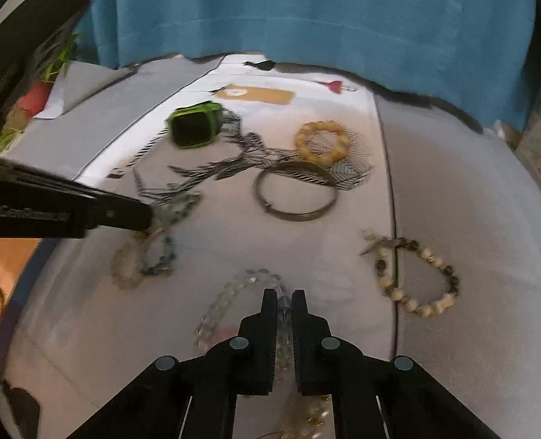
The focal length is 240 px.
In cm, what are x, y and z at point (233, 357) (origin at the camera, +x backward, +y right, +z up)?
(-7.0, -1.3, -4.6)

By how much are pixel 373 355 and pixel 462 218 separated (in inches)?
6.26

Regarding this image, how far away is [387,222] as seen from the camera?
0.541ft

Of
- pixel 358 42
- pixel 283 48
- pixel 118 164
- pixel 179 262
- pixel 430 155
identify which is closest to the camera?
pixel 179 262

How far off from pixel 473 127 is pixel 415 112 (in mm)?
175

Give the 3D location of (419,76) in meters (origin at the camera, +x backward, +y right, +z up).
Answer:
(-0.278, 0.233, 0.235)

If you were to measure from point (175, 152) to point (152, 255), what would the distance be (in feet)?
0.38

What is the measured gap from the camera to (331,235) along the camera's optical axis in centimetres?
15.7

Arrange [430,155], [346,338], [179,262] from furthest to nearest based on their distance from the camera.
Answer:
[430,155] → [179,262] → [346,338]

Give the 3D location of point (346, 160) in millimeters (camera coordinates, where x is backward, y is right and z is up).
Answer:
(-212, 71, 56)

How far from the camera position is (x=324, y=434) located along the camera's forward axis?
3.11 inches

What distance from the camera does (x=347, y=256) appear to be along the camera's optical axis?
5.75 inches

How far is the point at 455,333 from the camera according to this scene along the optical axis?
107 mm

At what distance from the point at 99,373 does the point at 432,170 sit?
1.096ft

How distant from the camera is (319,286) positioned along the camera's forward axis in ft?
0.44

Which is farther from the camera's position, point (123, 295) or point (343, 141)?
point (343, 141)

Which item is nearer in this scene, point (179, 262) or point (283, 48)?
point (179, 262)

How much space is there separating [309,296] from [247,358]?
2.55 inches

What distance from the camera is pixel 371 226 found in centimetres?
16.2

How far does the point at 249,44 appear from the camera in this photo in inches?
16.31

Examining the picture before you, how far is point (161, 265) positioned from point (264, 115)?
209mm

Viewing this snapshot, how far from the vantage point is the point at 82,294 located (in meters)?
0.12

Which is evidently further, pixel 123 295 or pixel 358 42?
pixel 358 42
